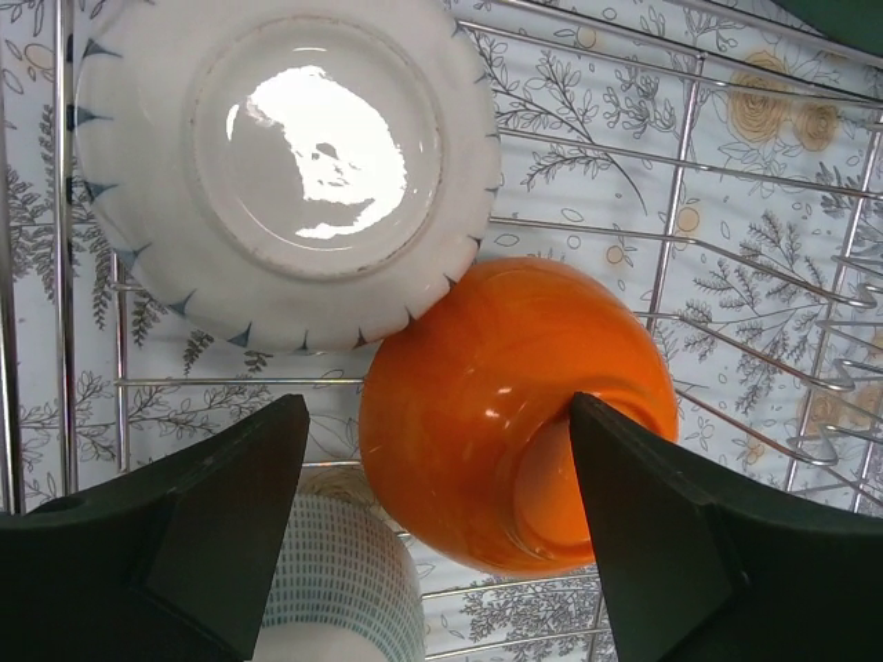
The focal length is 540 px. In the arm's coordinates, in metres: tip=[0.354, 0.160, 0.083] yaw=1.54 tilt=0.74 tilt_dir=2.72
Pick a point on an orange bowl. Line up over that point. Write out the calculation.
Orange bowl: pixel (464, 426)
Spot straight below the gripper: (432, 402)
Gap right in the picture ≈ 0.007 m
Gap up in the picture ≈ -0.006 m
Picture right, in the arm's axes = (cos(yaw), sin(yaw)) = (cos(1.54), sin(1.54)) = (0.031, 1.000)
Picture up, in the arm's axes = (-sin(yaw), cos(yaw)) = (-1.000, 0.031)
Move = gap right * picture right + gap up * picture up = 0.007 * (0.031, 1.000) + (-0.006) * (-1.000, 0.031) = (0.006, 0.007) m
Target = tip + move = (0.354, 0.160) + (0.006, 0.007) = (0.360, 0.167) m
Length of the move = sqrt(0.006^2 + 0.007^2) = 0.009 m
Lined up to begin with (within 0.02 m)? 0.009 < 0.02, so yes
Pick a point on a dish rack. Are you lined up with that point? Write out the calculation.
Dish rack: pixel (795, 323)
Spot straight below the gripper: (432, 402)
Gap right in the picture ≈ 0.226 m
Gap up in the picture ≈ -0.001 m
Picture right, in the arm's axes = (cos(yaw), sin(yaw)) = (cos(1.54), sin(1.54)) = (0.031, 1.000)
Picture up, in the arm's axes = (-sin(yaw), cos(yaw)) = (-1.000, 0.031)
Move = gap right * picture right + gap up * picture up = 0.226 * (0.031, 1.000) + (-0.001) * (-1.000, 0.031) = (0.008, 0.226) m
Target = tip + move = (0.354, 0.160) + (0.008, 0.226) = (0.362, 0.386) m
Length of the move = sqrt(0.008^2 + 0.226^2) = 0.226 m
Lined up (within 0.02 m)? 0.226 >= 0.02, so no
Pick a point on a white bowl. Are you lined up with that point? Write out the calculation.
White bowl: pixel (290, 157)
Spot straight below the gripper: (432, 402)
Gap right in the picture ≈ -0.037 m
Gap up in the picture ≈ 0.063 m
Picture right, in the arm's axes = (cos(yaw), sin(yaw)) = (cos(1.54), sin(1.54)) = (0.031, 1.000)
Picture up, in the arm's axes = (-sin(yaw), cos(yaw)) = (-1.000, 0.031)
Move = gap right * picture right + gap up * picture up = -0.037 * (0.031, 1.000) + 0.063 * (-1.000, 0.031) = (-0.064, -0.035) m
Target = tip + move = (0.354, 0.160) + (-0.064, -0.035) = (0.290, 0.125) m
Length of the move = sqrt((-0.064)^2 + (-0.035)^2) = 0.073 m
Lined up (within 0.02 m)? 0.073 >= 0.02, so no
